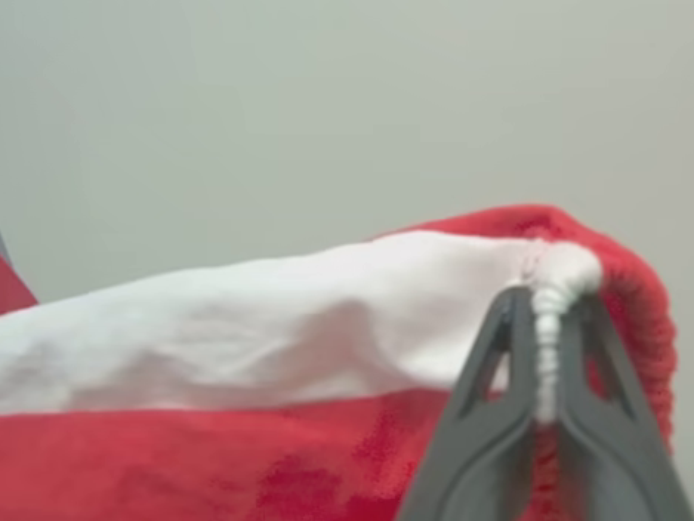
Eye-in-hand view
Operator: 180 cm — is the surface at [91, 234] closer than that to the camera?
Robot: Yes.
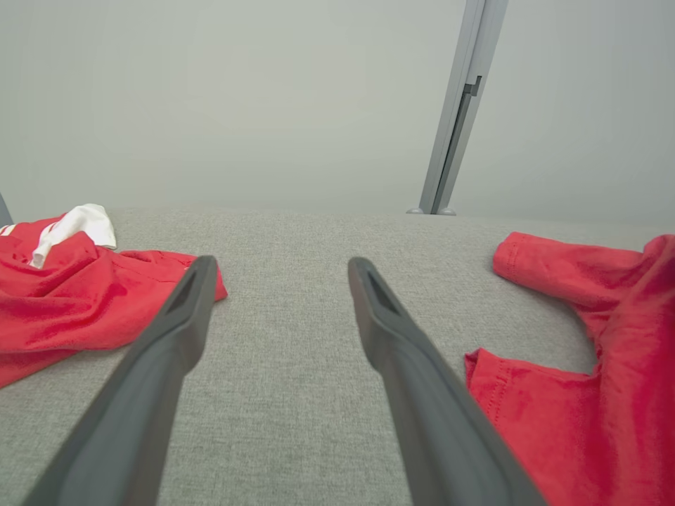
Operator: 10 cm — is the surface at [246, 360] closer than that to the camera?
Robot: No.
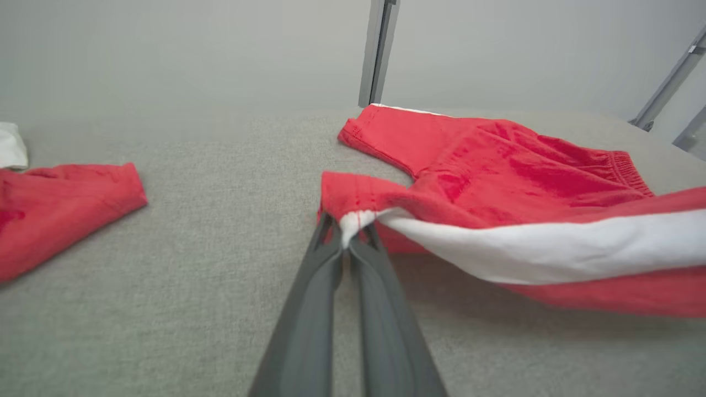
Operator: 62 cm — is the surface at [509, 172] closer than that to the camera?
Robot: Yes.
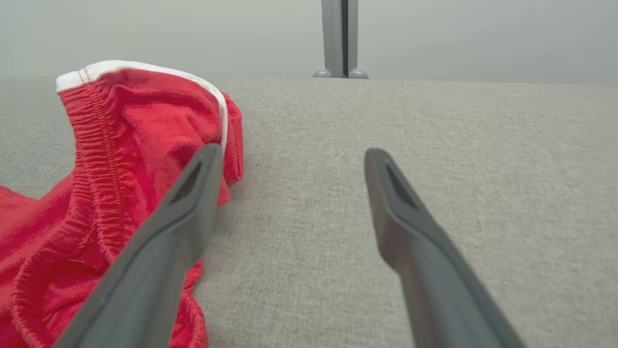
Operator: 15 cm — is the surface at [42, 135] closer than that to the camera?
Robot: No.
